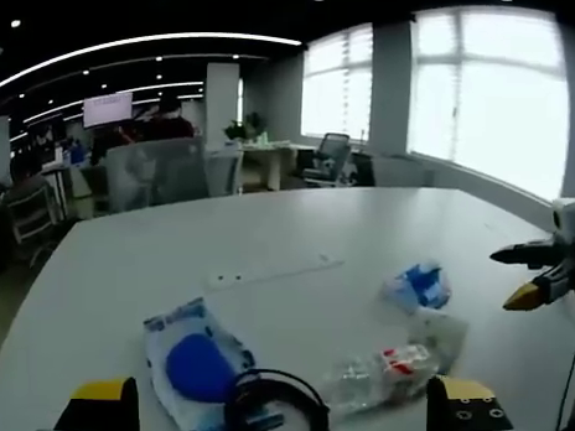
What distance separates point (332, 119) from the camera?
363.8cm

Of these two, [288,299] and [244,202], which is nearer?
[288,299]

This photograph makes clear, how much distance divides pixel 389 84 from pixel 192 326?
3008 millimetres

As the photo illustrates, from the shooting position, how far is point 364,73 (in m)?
2.903

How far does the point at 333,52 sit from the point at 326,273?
155.16 inches

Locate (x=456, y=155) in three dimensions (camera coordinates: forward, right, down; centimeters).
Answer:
(199.8, 151.6, -60.7)

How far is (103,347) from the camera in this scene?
29.7cm

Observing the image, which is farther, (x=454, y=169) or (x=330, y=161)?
(x=330, y=161)

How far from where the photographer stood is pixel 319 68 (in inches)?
148.37

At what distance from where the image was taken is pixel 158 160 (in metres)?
1.029

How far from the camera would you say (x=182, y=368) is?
10.85 inches

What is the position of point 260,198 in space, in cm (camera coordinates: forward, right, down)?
(90.3, -9.2, -5.8)

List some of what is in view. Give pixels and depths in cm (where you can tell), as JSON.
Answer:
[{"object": "coiled black cable", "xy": [273, 417]}, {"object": "red-and-white label", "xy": [400, 361], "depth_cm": 23.0}, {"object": "white paper cup", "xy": [440, 333], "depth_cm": 29.1}, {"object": "white bench", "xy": [283, 234], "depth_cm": 63.8}, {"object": "flat white power strip", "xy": [273, 274], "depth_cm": 48.1}, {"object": "blue tissue pack", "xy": [416, 286], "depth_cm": 40.4}]

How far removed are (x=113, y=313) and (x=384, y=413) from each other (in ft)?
1.488

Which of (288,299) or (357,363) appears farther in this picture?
(288,299)

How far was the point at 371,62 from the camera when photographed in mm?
2758

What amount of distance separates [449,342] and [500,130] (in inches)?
84.56

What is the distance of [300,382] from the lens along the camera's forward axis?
25.1 cm
